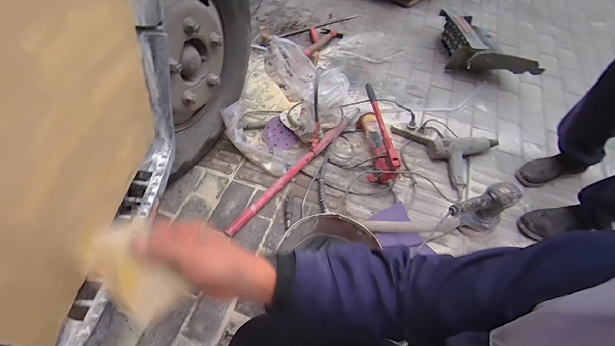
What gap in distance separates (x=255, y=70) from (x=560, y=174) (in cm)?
126.9

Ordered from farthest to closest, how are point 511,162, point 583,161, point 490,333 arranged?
point 511,162 → point 583,161 → point 490,333

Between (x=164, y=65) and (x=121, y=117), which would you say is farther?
(x=164, y=65)

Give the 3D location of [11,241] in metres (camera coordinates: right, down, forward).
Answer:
(-0.291, 0.068, 0.312)

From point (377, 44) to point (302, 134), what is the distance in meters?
0.813

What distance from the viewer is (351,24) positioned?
1722mm

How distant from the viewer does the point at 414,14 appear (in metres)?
1.800

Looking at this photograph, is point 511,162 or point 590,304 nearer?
point 590,304

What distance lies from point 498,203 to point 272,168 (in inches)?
28.01

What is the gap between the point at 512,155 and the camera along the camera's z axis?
1201mm

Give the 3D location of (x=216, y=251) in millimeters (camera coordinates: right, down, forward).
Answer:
(-103, 89, 360)

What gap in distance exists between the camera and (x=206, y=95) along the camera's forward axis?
1.031 m

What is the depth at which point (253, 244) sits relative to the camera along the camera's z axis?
3.228 feet

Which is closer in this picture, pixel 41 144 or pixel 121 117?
pixel 41 144

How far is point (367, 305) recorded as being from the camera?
0.399 meters

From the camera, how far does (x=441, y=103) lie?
134.5 centimetres

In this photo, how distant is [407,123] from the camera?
1235mm

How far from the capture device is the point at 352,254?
42.1 centimetres

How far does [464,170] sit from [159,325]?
107.9 cm

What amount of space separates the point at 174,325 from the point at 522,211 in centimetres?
112.0

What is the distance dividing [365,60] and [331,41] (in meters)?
0.225

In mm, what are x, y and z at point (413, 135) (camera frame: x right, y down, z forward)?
(408, -143, 1222)

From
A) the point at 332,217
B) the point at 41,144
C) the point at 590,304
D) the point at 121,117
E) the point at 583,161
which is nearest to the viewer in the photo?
the point at 590,304
